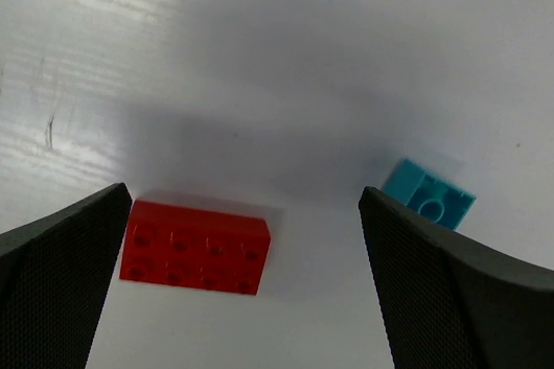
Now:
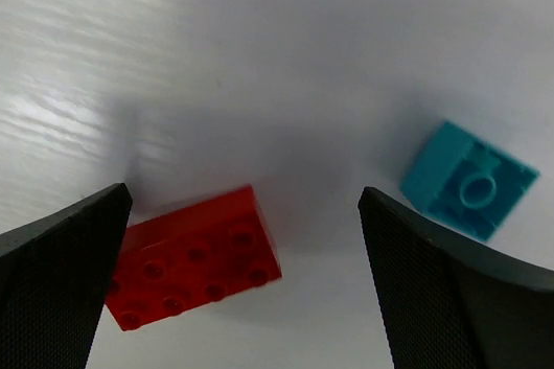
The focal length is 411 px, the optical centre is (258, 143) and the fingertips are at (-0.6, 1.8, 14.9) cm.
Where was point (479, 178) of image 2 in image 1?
[430, 202]
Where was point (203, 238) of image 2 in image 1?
[216, 239]
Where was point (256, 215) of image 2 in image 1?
[267, 242]
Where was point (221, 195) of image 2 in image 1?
[235, 215]
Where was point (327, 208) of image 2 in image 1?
[316, 225]
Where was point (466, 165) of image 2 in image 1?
[421, 193]
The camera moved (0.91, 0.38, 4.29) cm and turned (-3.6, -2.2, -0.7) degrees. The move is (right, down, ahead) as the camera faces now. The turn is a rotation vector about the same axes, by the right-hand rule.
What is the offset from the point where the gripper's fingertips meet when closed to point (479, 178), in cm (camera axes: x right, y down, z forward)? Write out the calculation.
Same point in image 1: (430, 202)
Lens distortion: small
With the camera's turn undone = (430, 202) rotated by (3.6, 2.2, 0.7) degrees = (447, 179)
Disparity in x = 447 - 479 = -32 px
Pixels from centre = 447 - 258 = 189 px
Depth = (focal length × move right - pixels from centre × move ahead) / disparity = (411 × 0.91 - 189 × 4.29) / (-32) = (374.01 - 810.81) / (-32) = -436.8 / (-32) = 13.7 cm
Right of the camera = (x - centre x) × depth / focal length = (479 - 258) × 13.7 / 411 = 7.4 cm
Down from the camera = (y - centre y) × depth / focal length = (178 - 143) × 13.7 / 411 = 1.2 cm
From the fingertips = (right, down, depth) - fingertips = (7.4, 1.2, 13.7) - (-0.6, 1.8, 14.9) = (8.0, -0.6, -1.2) cm
Is that point where the fingertips would close? no
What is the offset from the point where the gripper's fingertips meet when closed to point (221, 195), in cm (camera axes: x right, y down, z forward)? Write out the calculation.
Same point in image 1: (235, 215)
Lens distortion: small
With the camera's turn undone = (235, 215) rotated by (3.6, 2.2, 0.7) degrees = (250, 188)
Disparity in x = 250 - 221 = 29 px
Pixels from centre = 250 - 258 = -8 px
Depth = (focal length × move right - pixels from centre × move ahead) / disparity = (411 × 0.91 - (-8) × 4.29) / 29 = (374.01 - (-34.32)) / 29 = 408.33 / 29 = 14.1 cm
Right of the camera = (x - centre x) × depth / focal length = (221 - 258) × 14.1 / 411 = -1.3 cm
Down from the camera = (y - centre y) × depth / focal length = (195 - 143) × 14.1 / 411 = 1.8 cm
From the fingertips = (right, down, depth) - fingertips = (-1.3, 1.8, 14.1) - (-0.6, 1.8, 14.9) = (-0.7, 0.0, -0.8) cm
Is that point where the fingertips would close? yes
